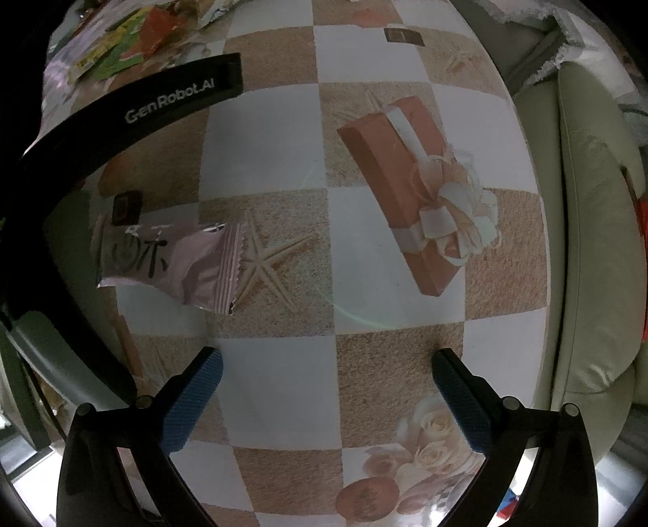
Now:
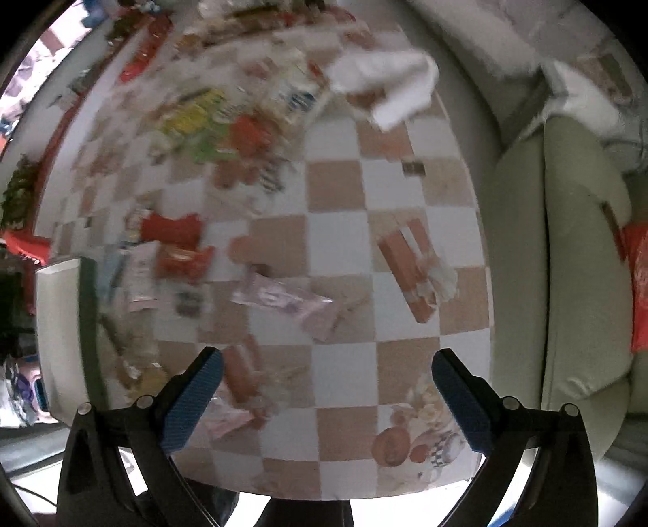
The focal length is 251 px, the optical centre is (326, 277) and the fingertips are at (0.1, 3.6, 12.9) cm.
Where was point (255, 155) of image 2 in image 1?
[162, 50]
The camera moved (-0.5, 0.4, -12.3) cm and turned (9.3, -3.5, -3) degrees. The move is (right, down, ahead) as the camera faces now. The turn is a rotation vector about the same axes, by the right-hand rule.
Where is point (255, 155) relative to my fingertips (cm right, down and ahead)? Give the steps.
Same point in image 1: (162, 50)
Lens distortion: too large to triangulate
Depth ~ 29.1 cm
Right of the camera ~ -9.3 cm
Down from the camera ~ -15.8 cm
Offset = (right, down, depth) - fingertips = (-9.3, -15.8, 29.1) - (0.1, 3.6, 12.9) = (-9.4, -19.4, 16.2) cm
Is that point where the fingertips would close? no
